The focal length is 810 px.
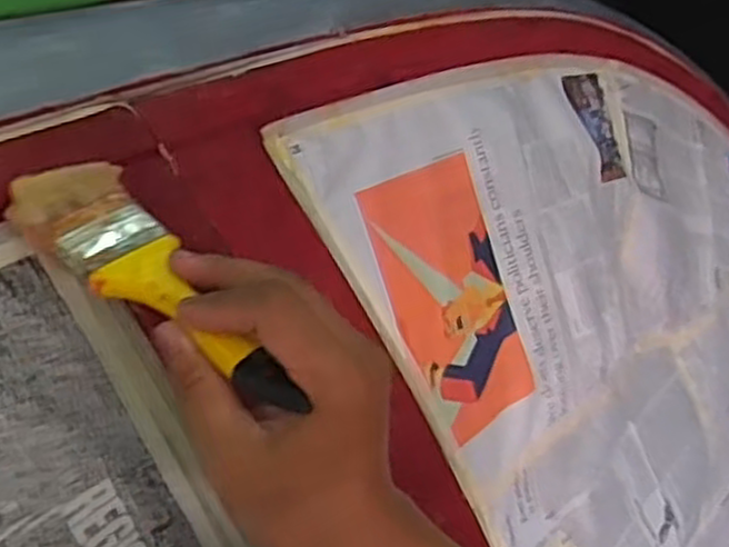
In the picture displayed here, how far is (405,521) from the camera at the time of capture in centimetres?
36.0

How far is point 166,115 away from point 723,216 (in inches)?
36.82

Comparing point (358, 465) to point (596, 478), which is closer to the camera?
point (358, 465)

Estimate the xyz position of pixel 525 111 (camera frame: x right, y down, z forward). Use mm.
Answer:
(146, -146, 721)

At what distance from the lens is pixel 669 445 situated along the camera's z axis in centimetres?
89.2

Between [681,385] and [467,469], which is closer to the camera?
[467,469]

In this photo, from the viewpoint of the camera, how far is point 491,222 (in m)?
0.67

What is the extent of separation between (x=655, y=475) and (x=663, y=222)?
0.29 metres

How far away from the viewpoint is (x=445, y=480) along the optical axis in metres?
0.60

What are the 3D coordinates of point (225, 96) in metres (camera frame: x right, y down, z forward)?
(-0.082, -0.105, 0.489)

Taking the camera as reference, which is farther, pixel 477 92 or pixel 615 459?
pixel 615 459

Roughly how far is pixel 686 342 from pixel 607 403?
0.24 m

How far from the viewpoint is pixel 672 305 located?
95.1 cm

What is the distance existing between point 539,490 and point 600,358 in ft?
0.48

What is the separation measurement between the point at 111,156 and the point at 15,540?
0.19 meters

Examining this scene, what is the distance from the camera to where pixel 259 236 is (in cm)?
49.0

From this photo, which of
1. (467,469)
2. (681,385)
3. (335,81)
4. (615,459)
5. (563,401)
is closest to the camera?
(335,81)

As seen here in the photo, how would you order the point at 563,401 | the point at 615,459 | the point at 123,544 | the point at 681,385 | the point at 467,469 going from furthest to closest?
the point at 681,385 → the point at 615,459 → the point at 563,401 → the point at 467,469 → the point at 123,544

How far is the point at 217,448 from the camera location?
1.102 feet

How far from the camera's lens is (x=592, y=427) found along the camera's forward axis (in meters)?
0.76

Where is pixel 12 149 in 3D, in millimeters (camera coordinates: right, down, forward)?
(-167, -59, 403)

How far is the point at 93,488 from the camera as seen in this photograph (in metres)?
0.41

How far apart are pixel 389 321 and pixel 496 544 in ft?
0.73
